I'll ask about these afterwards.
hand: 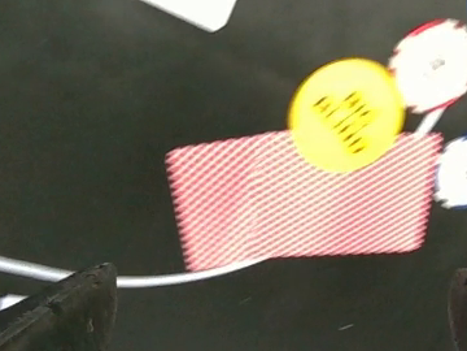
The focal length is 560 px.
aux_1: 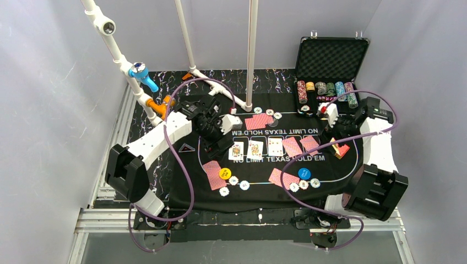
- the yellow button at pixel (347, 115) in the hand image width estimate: 0.052 m
